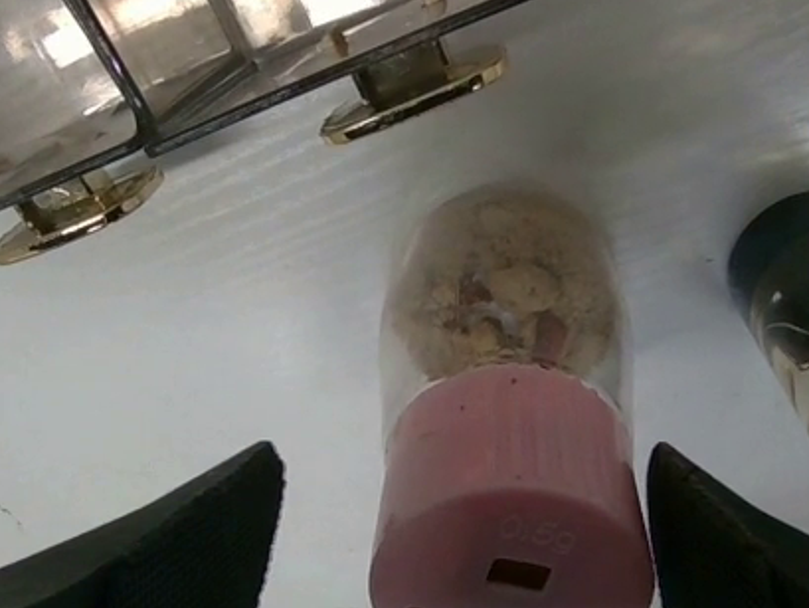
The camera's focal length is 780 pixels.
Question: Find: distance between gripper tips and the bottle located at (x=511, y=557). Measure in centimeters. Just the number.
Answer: 3.5

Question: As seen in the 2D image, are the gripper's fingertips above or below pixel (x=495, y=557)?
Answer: above

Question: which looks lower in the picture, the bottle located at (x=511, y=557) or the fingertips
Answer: the bottle located at (x=511, y=557)

